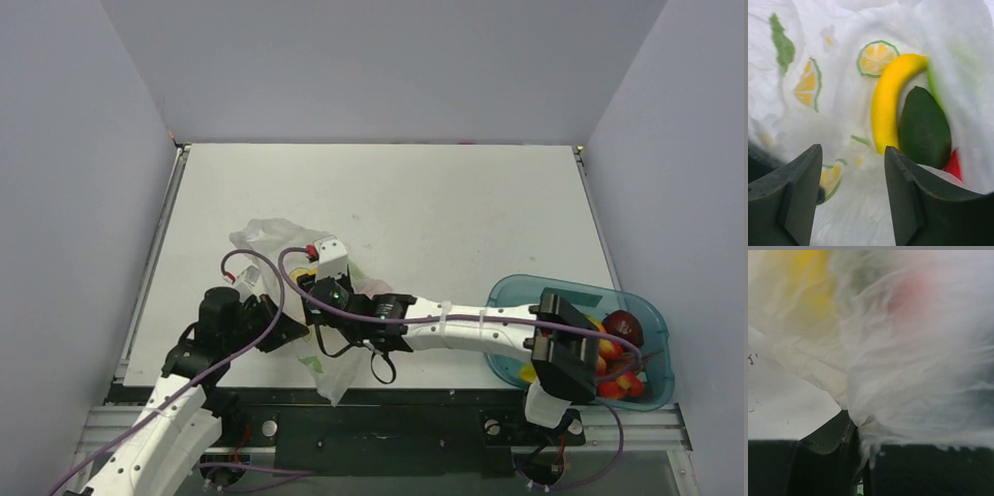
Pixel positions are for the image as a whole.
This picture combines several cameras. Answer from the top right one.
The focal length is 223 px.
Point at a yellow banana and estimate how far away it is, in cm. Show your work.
Location: (887, 102)
Edges: (875, 147), (910, 53)
Size in the image = sqrt((910 - 875)**2 + (147 - 53)**2) = 100 px
Physical size ~ 13.1 cm
Depth = focal length * physical size / size in the image = 223 * 13.1 / 100 = 29.2 cm
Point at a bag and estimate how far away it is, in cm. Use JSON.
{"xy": [969, 76], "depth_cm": 27.6}
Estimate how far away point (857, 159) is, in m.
0.288
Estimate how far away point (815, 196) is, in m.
0.130
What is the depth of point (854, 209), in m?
0.285
